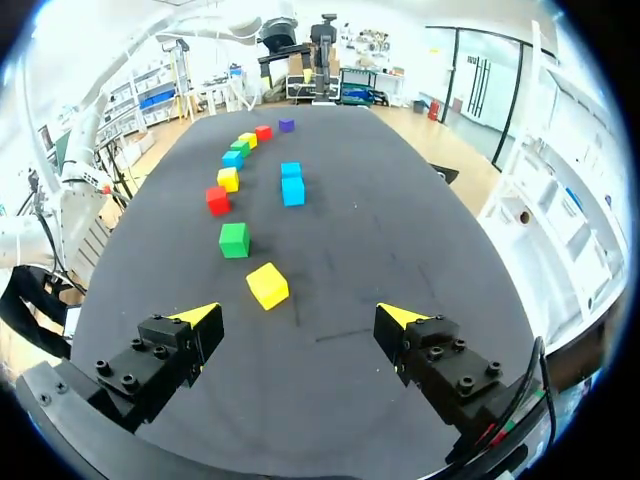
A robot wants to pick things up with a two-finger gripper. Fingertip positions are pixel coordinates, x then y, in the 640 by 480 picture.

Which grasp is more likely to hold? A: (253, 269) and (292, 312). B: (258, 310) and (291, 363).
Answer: A

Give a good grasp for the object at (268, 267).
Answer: [[247, 304], [289, 278]]

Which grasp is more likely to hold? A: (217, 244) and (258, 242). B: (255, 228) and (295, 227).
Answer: A

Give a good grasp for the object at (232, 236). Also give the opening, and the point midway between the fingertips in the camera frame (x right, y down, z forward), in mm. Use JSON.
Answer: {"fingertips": [[218, 246], [257, 245]], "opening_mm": 52, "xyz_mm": [-86, 16, 251]}

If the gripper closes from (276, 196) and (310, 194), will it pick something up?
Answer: Yes

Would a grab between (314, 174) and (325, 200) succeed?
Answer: No

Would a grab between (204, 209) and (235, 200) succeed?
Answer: Yes

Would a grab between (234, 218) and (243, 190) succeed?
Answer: No

